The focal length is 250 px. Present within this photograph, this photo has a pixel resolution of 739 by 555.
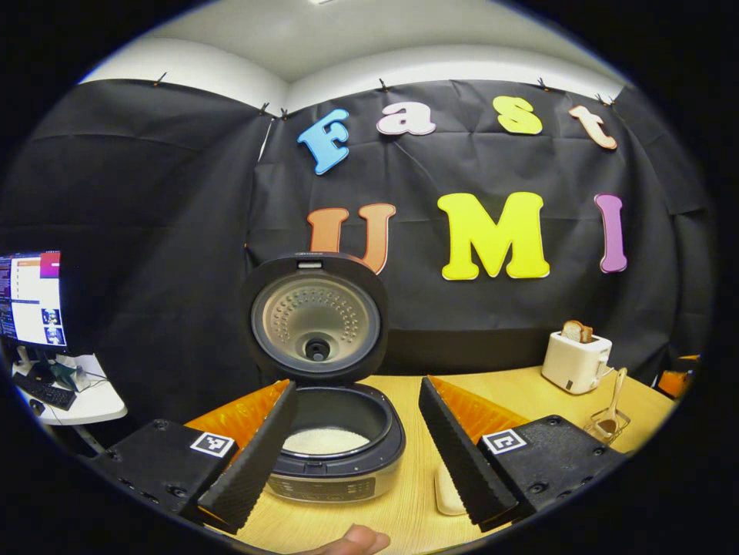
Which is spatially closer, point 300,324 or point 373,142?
point 300,324

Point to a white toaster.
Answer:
[574, 361]

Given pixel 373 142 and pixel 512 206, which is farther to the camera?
pixel 373 142

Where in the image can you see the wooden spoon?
(614,400)

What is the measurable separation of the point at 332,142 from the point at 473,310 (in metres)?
0.847

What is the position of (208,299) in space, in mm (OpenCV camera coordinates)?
(-559, 86, 717)

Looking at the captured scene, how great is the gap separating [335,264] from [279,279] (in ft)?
0.251

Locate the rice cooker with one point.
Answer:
[332,451]

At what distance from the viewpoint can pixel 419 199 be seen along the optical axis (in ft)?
2.339

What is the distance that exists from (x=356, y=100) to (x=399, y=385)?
123.6cm

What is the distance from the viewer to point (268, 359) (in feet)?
1.092

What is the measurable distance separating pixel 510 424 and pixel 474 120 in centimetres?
93.1

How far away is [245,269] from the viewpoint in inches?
33.34

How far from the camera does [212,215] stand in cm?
73.8

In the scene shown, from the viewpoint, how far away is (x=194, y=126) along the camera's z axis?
58.2 centimetres

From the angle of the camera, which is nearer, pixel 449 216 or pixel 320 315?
pixel 320 315

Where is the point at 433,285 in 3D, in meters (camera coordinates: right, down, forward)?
(0.188, 0.027, 0.695)

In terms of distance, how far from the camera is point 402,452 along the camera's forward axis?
0.201m

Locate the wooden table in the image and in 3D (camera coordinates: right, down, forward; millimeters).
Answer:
[525, 393], at (412, 342, 475)

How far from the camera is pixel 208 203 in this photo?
2.360 feet

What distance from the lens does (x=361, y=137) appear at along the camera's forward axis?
2.571ft
